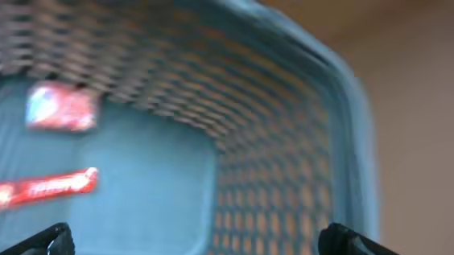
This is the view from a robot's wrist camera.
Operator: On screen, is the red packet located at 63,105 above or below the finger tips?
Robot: above
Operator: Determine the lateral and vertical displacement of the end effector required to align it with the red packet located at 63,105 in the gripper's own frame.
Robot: left: 17.7 centimeters, down: 3.0 centimeters
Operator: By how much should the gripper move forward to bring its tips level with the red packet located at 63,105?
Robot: roughly 25.2 centimeters
